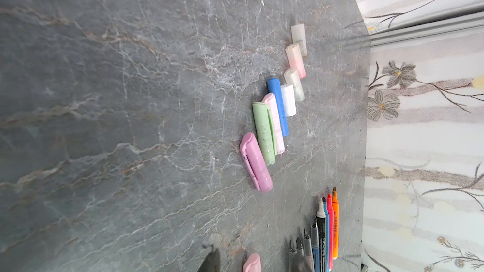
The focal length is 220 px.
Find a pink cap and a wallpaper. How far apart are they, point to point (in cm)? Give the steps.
Pink cap: at (250, 151), depth: about 18.8 cm
Wallpaper: at (463, 205), depth: about 61.6 cm
Offset in the image plane: about 61.6 cm
Depth offset = 61.6 - 18.8 = 42.8 cm
Distance = sqrt(offset in the image plane^2 + depth offset^2) = sqrt(61.6^2 + 42.8^2) = 75.0 cm
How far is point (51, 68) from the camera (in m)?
0.089
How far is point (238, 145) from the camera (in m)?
0.188
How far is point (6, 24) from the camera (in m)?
0.079
